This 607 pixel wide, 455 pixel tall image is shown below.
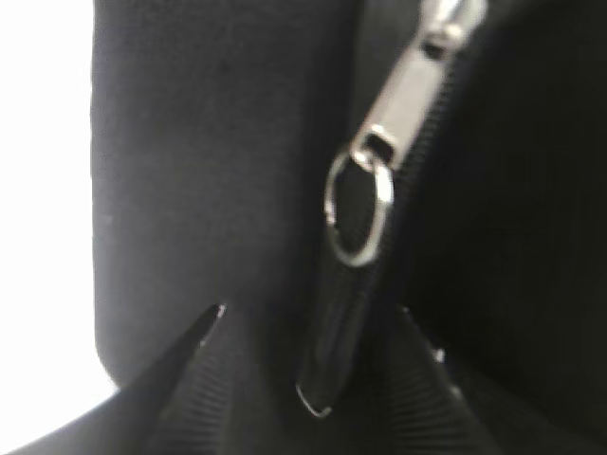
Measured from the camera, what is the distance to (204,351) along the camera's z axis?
9.0 cm

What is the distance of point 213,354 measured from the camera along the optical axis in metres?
0.09

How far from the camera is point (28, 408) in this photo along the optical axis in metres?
0.15

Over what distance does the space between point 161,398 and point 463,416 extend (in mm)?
47

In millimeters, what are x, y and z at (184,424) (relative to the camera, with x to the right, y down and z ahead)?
(-19, 33, 73)

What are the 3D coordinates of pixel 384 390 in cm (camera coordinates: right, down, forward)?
(1.9, 4.3, 11.6)

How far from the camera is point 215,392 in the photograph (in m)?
0.10

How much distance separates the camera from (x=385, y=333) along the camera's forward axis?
0.11 metres

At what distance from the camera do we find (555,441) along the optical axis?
6.6 centimetres

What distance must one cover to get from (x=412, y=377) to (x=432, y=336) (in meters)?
0.01

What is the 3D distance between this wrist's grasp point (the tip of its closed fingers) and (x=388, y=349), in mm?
19

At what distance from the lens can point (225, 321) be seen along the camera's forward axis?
0.338 ft

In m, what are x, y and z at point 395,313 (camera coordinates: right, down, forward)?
(0.022, 0.024, 0.112)

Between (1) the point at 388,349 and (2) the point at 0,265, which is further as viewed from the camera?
(2) the point at 0,265

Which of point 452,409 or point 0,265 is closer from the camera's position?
point 452,409

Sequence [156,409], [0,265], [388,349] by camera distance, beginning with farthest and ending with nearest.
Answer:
[0,265] > [388,349] > [156,409]

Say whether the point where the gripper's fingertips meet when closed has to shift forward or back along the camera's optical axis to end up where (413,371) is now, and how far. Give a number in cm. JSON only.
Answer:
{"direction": "back", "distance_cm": 2.5}

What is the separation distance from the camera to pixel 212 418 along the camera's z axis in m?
0.09

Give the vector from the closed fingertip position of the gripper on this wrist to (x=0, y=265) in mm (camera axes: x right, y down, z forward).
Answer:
(-107, -15, 41)

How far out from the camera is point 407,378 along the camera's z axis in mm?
99

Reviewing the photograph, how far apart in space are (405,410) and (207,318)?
0.154 ft

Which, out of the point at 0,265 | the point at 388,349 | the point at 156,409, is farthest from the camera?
the point at 0,265

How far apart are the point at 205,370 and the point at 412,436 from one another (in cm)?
4.4

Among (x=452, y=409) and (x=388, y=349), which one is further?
(x=388, y=349)
